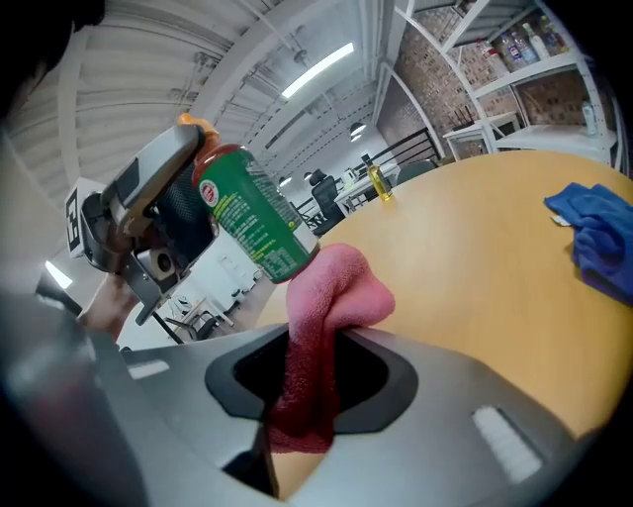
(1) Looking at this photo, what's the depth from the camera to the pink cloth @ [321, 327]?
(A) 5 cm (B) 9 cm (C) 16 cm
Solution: B
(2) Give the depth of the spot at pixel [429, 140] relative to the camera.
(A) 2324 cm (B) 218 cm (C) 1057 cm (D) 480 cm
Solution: B
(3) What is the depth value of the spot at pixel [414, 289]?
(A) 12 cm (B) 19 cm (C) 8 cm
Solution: B
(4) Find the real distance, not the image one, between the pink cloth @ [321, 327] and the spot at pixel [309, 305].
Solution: 2 cm
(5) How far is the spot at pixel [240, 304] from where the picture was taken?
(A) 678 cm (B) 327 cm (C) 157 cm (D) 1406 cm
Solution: B
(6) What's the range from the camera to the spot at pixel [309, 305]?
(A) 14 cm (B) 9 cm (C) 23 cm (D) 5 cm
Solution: B
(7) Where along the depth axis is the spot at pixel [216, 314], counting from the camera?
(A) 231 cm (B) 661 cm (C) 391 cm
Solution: A
